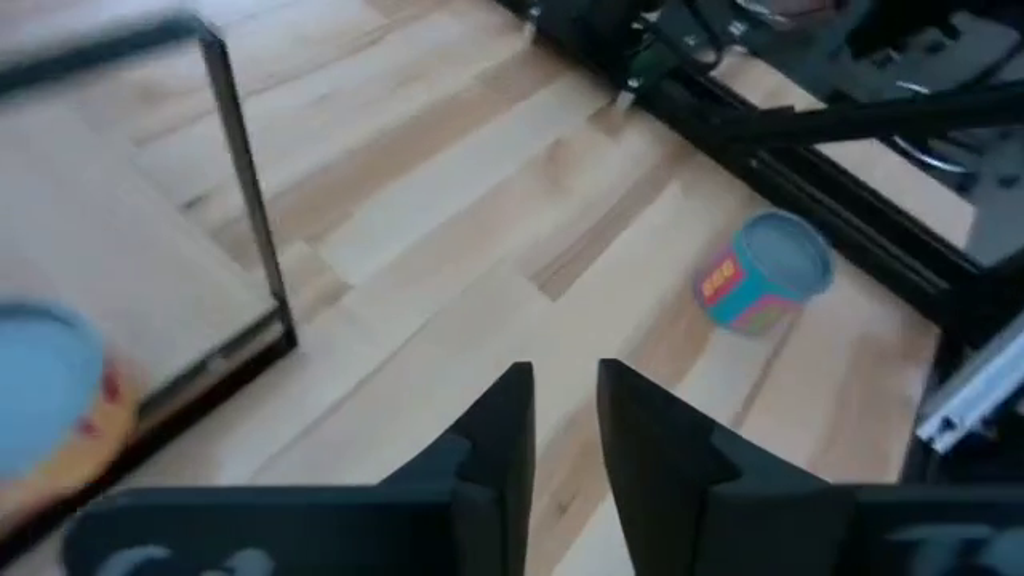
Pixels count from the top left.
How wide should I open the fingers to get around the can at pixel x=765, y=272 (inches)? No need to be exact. 2 in
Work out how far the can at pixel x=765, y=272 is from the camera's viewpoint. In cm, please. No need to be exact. 30 cm
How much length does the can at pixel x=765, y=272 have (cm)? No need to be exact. 8 cm
